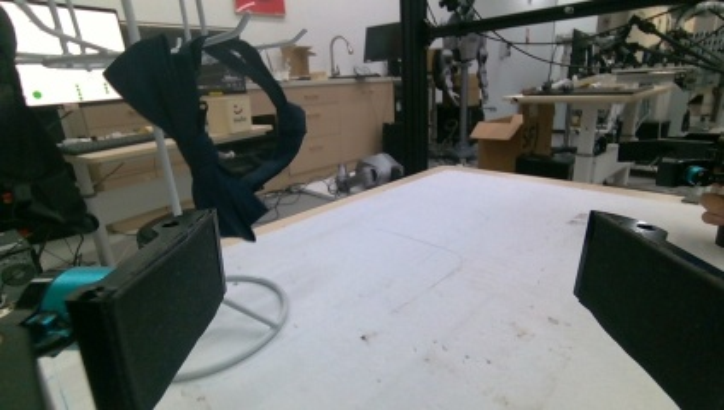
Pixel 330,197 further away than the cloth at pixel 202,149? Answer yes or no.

Yes

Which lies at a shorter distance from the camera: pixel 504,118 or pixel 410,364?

Pixel 410,364

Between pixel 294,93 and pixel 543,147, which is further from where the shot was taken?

Pixel 294,93

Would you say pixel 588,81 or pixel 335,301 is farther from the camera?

Pixel 588,81

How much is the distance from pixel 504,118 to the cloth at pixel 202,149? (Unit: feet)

8.7 ft

